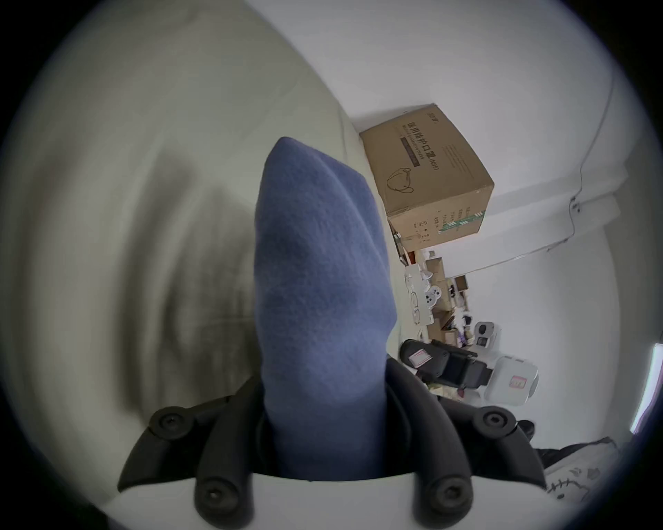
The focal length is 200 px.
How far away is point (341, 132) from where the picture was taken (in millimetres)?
514

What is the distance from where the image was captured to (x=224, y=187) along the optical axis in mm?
121

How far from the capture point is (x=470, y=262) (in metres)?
2.379

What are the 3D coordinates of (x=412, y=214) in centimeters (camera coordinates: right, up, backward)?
(33.6, 21.6, -75.6)

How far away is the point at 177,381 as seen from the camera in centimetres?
6.6

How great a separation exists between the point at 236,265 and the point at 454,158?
0.932m

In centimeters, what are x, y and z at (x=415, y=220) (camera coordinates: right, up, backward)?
(37.4, 20.2, -80.9)

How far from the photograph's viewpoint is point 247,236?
0.132 m

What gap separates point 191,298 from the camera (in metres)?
0.087

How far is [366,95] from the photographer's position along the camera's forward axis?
2.373 ft

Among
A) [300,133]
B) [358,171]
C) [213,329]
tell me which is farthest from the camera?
[358,171]

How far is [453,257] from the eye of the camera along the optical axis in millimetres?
2468

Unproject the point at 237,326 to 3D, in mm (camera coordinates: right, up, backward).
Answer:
(-58, -37, -108)

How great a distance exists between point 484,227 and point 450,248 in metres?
0.592

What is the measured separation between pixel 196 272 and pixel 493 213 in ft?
8.853

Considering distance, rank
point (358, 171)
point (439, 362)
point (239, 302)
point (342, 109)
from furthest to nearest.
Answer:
point (342, 109) → point (358, 171) → point (439, 362) → point (239, 302)

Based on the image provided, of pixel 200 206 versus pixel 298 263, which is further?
pixel 200 206

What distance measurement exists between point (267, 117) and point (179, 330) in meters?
0.235

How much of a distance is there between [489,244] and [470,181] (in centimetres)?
239.7

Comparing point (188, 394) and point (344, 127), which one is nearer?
point (188, 394)

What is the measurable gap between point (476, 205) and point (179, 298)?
995mm

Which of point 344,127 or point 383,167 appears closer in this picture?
point 344,127

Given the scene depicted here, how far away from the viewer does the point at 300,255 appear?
0.061 metres
